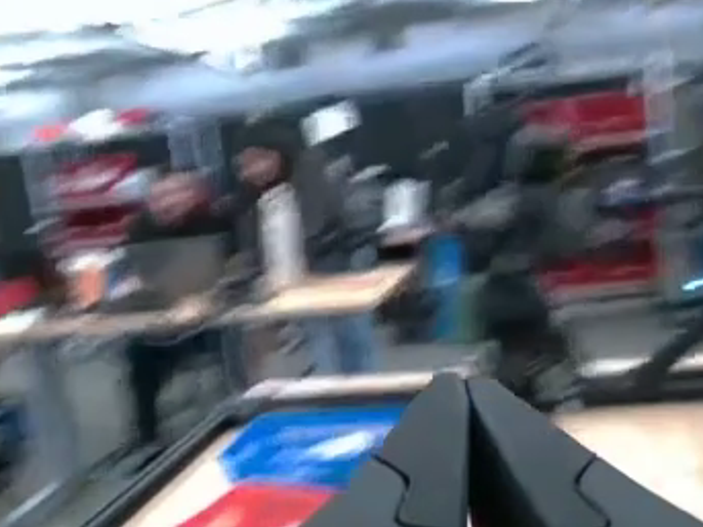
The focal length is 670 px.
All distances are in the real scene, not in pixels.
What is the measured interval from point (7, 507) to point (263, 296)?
4.641 ft

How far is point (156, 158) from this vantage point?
3776 millimetres

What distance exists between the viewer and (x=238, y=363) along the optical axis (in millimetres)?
2887

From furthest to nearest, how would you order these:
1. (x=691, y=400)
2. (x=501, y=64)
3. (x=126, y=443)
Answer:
1. (x=501, y=64)
2. (x=126, y=443)
3. (x=691, y=400)

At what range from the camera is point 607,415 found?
0.71 meters

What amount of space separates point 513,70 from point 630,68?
0.69 m

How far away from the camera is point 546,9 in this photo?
156.03 inches

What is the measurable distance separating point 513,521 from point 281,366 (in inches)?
140.43

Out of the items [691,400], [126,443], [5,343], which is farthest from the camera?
[126,443]

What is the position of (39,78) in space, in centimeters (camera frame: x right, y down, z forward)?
(-196.7, -116.7, 443.4)

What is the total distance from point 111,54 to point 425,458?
15.570 ft

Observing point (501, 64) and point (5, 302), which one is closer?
point (5, 302)

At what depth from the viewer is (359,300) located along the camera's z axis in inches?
90.21

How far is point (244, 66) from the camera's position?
431.1cm

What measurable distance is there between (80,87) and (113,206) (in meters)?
1.21

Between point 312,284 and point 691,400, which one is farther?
point 312,284

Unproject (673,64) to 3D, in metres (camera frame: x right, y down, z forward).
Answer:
(1.909, -1.178, 3.828)

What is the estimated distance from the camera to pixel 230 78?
431.7cm

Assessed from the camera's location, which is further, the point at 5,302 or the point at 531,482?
the point at 5,302

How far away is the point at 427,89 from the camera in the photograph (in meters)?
4.08

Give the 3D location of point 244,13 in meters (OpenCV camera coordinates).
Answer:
(-0.646, -1.543, 4.244)

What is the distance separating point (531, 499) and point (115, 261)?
298.7 cm

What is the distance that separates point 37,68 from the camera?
4412 mm
